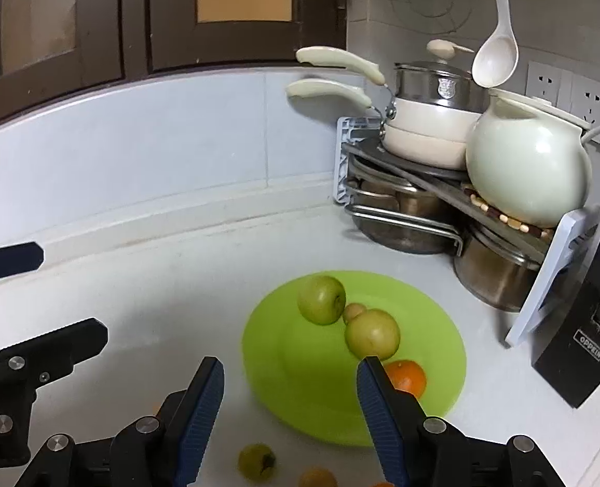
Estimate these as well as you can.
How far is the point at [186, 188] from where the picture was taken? 49 cm
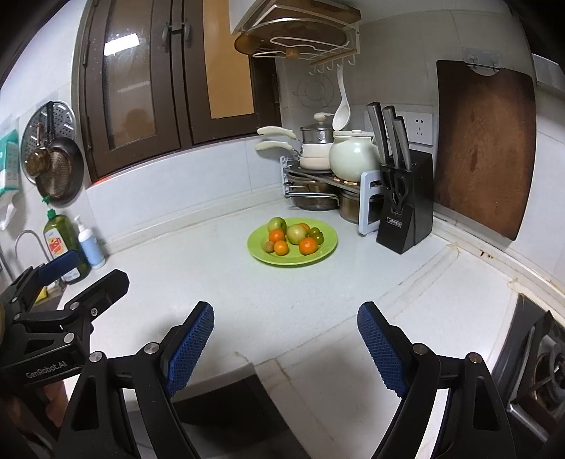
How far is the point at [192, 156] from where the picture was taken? 62 cm
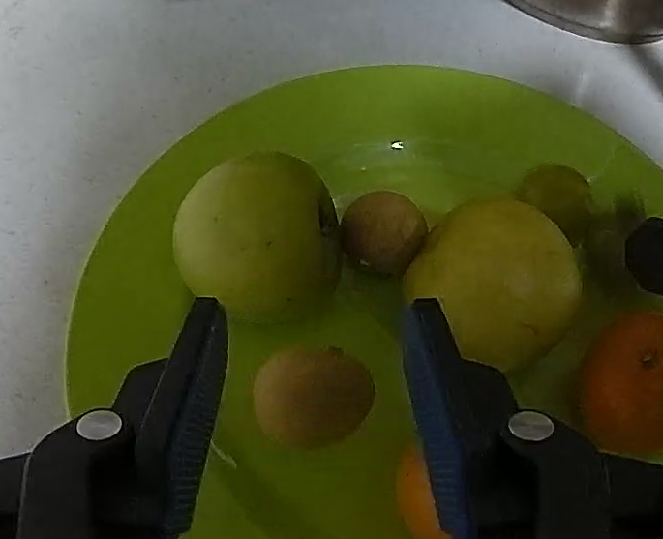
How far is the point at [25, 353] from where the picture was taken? 18 cm
